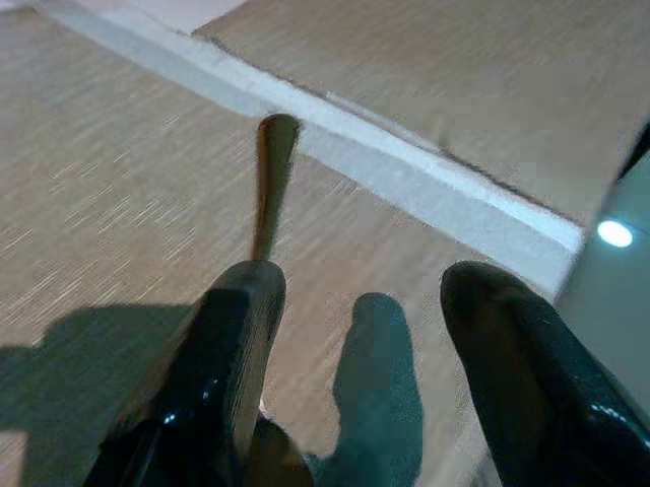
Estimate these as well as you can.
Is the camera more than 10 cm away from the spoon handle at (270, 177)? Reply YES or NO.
YES
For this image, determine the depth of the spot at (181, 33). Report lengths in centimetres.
22.5 cm
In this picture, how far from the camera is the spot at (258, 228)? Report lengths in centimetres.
15.0 cm
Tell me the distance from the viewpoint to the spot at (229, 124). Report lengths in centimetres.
18.2 cm
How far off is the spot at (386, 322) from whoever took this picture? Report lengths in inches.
5.2 in
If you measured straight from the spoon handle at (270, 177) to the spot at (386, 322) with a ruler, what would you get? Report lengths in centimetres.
7.4 cm
